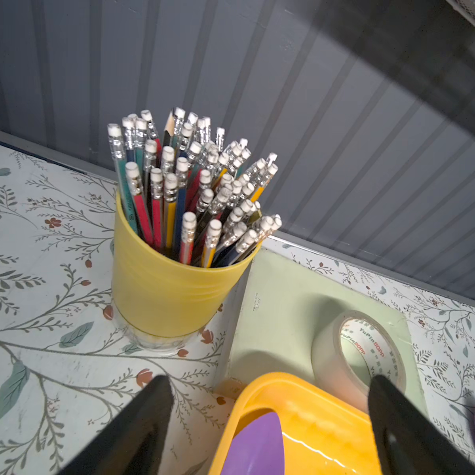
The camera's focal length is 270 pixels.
[request] Would the tape roll at pixel <354, 329> need a longer hook than the pointed purple trowel at pixel <257, 449> to pull it in to the camera?
a. yes b. no
[reply] a
[request] If the arm must grab whichever item is horizontally nearer the left edge of the image, which does it take, the pointed purple trowel at pixel <257, 449> or the yellow pencil cup at pixel <170, 295>?
a. the pointed purple trowel b. the yellow pencil cup
[reply] b
[request] Compared with the right side of the image, does the left side show more or less of the tape roll at pixel <354, 329>?
a. more b. less
[reply] b
[request] Which side edge of the image is the tape roll at pixel <354, 329> not nearer to than the yellow pencil cup at pixel <170, 295>, left or right?
a. left b. right
[reply] a
[request] Compared with the yellow pencil cup at pixel <170, 295>, does the tape roll at pixel <354, 329> need the focus ring turned more toward minimum focus?
a. no b. yes
[reply] a
